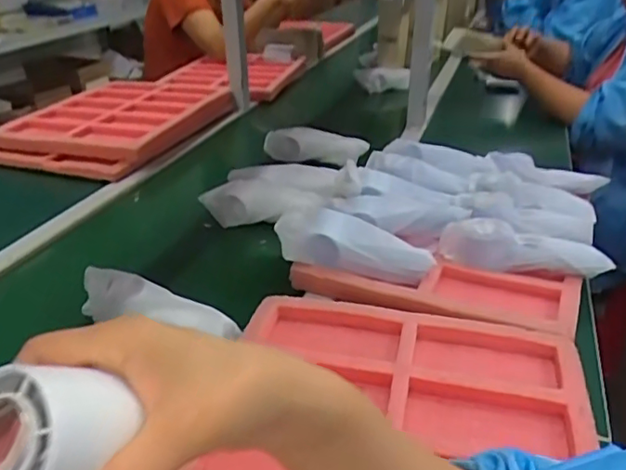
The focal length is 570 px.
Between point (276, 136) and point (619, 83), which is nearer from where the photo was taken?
point (276, 136)

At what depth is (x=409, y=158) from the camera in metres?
0.937

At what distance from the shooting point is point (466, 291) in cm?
70.6

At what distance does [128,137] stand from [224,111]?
258 mm

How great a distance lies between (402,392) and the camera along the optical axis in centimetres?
54.5

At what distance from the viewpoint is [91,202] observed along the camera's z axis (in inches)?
38.44

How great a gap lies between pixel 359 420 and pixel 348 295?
0.402 metres

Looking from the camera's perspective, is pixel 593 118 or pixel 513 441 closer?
pixel 513 441

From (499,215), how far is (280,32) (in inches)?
64.88

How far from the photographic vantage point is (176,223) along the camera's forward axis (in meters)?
1.040

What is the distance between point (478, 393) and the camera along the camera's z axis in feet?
1.740

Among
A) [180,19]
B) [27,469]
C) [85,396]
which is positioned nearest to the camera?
[27,469]

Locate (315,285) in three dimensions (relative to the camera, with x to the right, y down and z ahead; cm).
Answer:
(0.3, 6.3, 71.1)

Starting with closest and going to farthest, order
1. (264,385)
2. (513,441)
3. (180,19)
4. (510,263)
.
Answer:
(264,385) → (513,441) → (510,263) → (180,19)

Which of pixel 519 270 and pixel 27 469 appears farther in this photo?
pixel 519 270

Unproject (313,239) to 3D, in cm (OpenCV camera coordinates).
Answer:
(0.1, 0.5, 70.5)

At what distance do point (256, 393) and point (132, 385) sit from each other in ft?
0.173

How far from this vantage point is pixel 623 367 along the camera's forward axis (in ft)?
3.974

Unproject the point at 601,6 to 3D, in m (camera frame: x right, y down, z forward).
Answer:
(0.833, -0.662, 1.658)

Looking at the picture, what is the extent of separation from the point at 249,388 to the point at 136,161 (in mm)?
900

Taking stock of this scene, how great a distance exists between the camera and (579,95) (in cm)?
165.2

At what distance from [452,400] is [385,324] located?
0.117 metres

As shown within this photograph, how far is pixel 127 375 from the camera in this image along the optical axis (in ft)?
0.800
